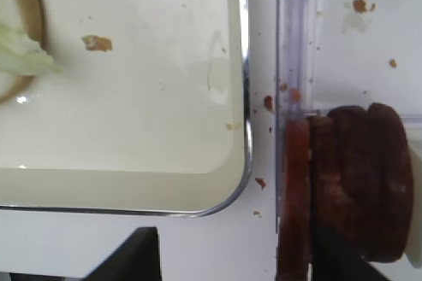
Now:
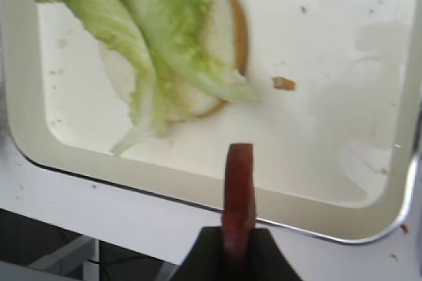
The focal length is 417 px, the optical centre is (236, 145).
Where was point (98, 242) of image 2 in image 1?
hidden
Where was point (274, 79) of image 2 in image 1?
[84, 39]
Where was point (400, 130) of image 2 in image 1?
[235, 78]
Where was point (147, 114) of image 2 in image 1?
out of view
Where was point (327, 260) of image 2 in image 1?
[193, 232]
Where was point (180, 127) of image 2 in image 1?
out of view
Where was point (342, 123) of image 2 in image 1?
[174, 80]
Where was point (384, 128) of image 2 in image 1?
[219, 79]
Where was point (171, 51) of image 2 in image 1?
out of view
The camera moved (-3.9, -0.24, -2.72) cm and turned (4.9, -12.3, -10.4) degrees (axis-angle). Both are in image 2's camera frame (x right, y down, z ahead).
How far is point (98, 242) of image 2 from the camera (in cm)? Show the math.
Match in image 1: hidden, so can't triangulate
Depth by eye: about 131.7 cm
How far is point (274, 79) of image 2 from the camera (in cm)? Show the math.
Match in image 1: (84, 39)
Lens distortion: small
Without the rotation = (84, 39) rotated by (-4.9, 12.3, 10.4) degrees = (198, 64)
Parallax in x = 198 - 274 = -76 px
Pixels from centre = 198 - 236 = -38 px
Depth = (focal length * move right - pixels from centre * move ahead) / parallax = (417 * (-3.9) - (-38) * (-2.72)) / (-76) = (-1626.3 - 103.36) / (-76) = -1729.66 / (-76) = 22.8 cm
